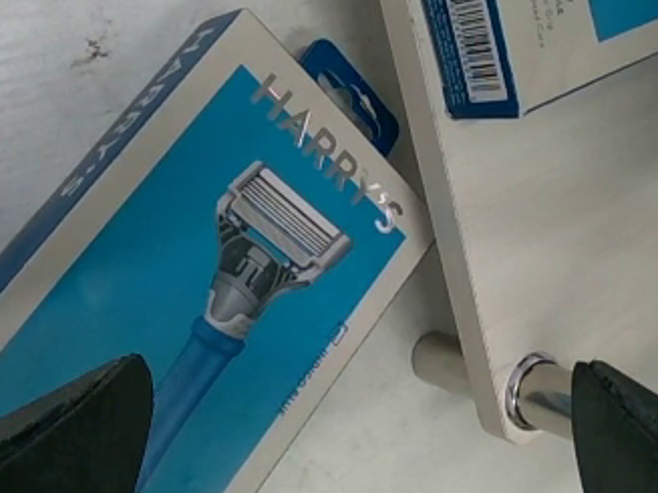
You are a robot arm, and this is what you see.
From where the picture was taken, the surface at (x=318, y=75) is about 0.295 m away.
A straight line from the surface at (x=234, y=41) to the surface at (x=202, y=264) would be 0.072 m long.
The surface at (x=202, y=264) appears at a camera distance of 0.262 m.
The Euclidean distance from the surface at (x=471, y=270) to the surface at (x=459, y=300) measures 0.016 m.
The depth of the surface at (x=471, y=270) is 0.278 m.
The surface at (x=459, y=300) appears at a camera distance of 0.289 m.
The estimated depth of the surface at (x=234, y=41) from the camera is 0.259 m.
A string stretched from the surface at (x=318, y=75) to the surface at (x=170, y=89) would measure 0.063 m.
